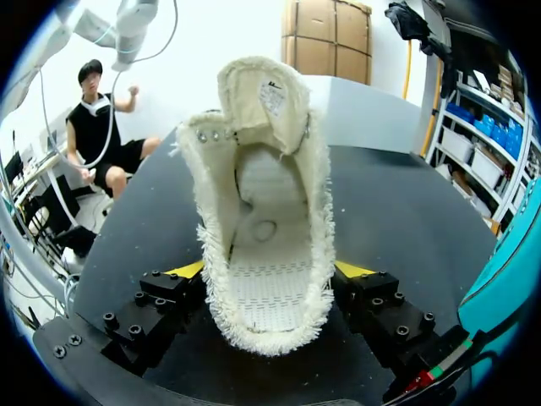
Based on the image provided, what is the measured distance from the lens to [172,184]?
0.22 metres

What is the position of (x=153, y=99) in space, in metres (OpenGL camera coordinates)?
(-1.024, 0.882, -1.134)

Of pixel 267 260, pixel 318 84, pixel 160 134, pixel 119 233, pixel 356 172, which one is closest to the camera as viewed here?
pixel 267 260

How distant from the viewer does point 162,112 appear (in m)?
1.23

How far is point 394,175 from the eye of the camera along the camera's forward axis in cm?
26.3

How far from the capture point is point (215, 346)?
0.08 m

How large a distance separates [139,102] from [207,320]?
1.80 meters

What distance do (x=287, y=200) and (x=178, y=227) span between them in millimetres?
111

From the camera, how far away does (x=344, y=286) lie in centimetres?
7.8

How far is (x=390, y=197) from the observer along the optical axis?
8.31 inches

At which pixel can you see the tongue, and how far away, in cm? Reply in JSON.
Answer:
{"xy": [258, 94], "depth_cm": 13.8}

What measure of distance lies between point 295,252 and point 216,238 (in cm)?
6.1

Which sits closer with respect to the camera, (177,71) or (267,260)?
(267,260)

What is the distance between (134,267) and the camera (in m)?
0.12

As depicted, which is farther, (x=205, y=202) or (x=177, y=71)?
(x=177, y=71)

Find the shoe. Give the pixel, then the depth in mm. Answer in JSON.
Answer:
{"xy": [263, 212], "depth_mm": 162}

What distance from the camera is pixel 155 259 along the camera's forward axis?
126 mm

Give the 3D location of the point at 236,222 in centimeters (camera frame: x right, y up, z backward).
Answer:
(-2.9, -1.8, -15.0)

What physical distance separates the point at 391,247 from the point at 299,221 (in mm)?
100
